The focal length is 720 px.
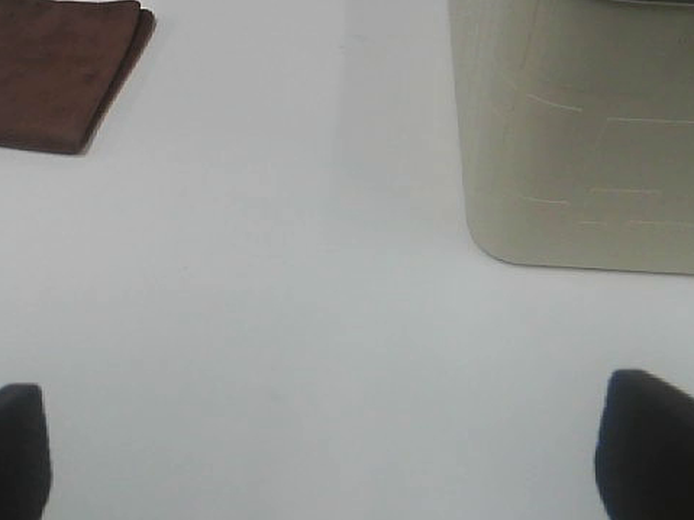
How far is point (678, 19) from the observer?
29.1cm

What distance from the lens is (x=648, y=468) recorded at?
0.353 feet

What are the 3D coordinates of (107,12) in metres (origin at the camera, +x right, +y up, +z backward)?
(-0.193, 0.200, -0.577)

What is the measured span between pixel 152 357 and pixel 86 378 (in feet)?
0.118

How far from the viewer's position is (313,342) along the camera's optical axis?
0.407m

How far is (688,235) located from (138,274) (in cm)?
31.2

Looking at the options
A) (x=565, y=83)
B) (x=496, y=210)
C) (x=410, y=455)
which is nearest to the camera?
(x=565, y=83)

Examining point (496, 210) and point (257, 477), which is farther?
point (496, 210)

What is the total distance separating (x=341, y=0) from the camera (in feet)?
2.033

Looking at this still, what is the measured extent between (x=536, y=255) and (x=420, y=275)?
0.224 ft

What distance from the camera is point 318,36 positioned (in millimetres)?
586

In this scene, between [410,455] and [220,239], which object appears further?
[220,239]

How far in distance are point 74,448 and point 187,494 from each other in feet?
0.207

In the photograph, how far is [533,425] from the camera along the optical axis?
0.383 meters

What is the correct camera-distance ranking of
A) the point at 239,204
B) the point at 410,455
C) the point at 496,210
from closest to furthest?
the point at 410,455, the point at 496,210, the point at 239,204

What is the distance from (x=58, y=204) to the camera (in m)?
0.460

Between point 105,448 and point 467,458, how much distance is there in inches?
7.14

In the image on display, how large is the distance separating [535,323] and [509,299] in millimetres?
21

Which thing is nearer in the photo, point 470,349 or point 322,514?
point 322,514

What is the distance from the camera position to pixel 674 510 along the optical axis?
0.102m

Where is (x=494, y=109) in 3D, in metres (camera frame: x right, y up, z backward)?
(0.075, 0.077, -0.372)

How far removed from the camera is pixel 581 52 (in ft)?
1.025

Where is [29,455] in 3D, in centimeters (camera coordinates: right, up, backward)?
(-4.9, -3.0, -11.1)
